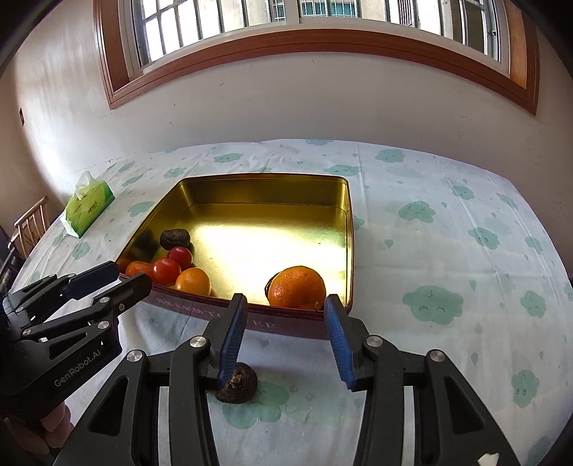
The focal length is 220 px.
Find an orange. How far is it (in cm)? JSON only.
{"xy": [299, 287], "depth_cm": 14.7}
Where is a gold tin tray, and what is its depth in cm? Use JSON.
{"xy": [251, 225], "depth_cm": 27.9}
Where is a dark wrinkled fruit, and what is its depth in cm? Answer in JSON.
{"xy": [239, 390], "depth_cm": 13.2}
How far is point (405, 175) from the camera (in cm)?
34.2
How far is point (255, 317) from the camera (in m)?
0.158
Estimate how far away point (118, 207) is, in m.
0.369
